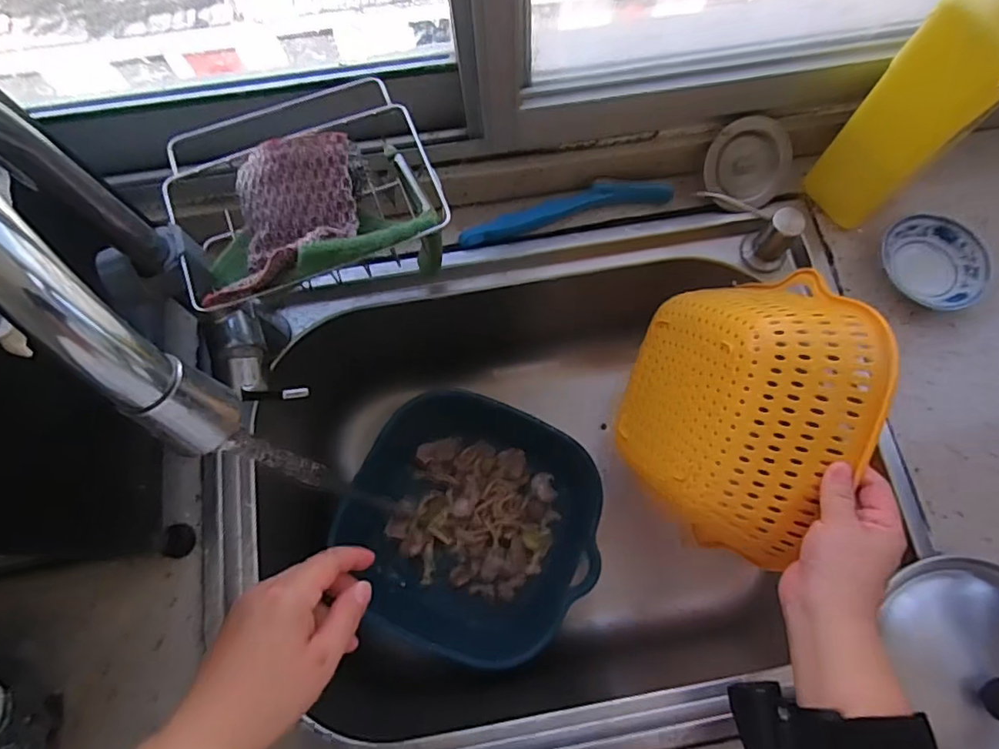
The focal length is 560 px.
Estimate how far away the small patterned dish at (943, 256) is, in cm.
53.4
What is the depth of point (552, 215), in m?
0.551
